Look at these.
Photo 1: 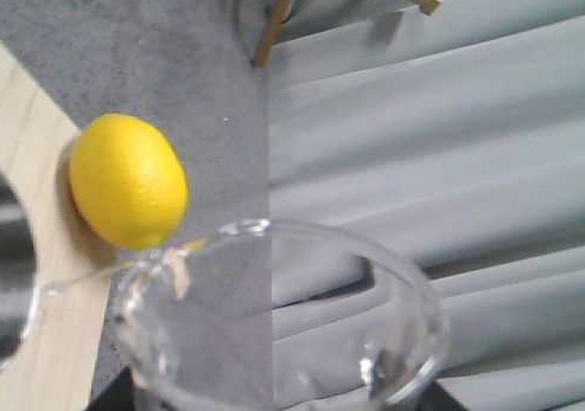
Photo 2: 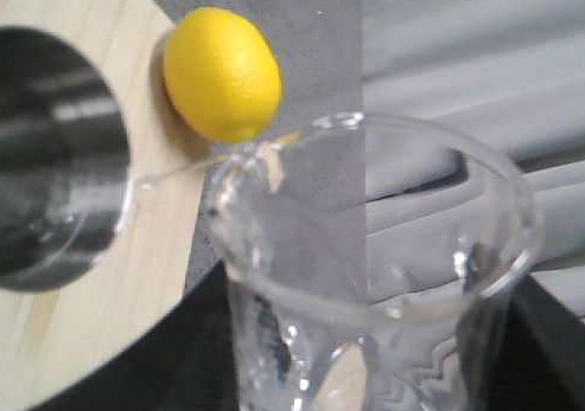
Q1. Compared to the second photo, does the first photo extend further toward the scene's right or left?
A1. Right

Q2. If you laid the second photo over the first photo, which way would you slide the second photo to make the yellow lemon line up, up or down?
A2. Down

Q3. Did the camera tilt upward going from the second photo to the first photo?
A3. Yes

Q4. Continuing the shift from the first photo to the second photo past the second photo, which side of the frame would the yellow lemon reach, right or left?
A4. Right

